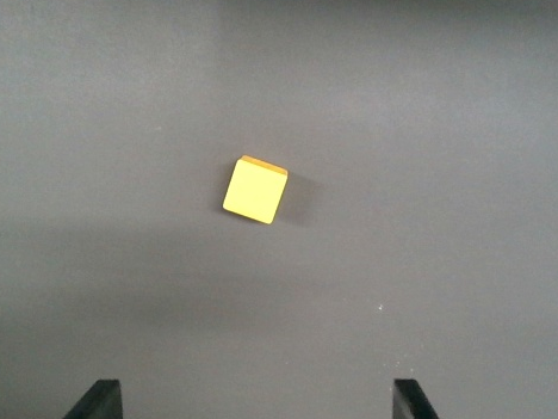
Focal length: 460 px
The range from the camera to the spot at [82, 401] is 5.1 inches.
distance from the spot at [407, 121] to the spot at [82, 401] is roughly 16.6 inches
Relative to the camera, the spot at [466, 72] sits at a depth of 18.4 inches.
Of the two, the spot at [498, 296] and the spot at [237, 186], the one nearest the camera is the spot at [237, 186].
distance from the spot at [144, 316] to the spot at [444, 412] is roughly 14.7 inches
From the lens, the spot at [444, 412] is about 21.2 inches away.
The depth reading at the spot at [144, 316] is 20.6 inches.
